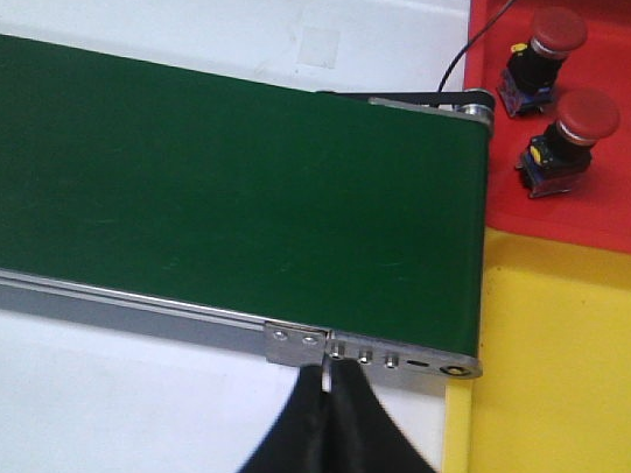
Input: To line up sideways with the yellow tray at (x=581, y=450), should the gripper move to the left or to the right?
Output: right
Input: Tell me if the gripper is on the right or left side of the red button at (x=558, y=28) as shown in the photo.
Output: left
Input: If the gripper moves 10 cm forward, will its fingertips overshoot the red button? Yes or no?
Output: No
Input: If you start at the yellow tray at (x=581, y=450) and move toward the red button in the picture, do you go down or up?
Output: up
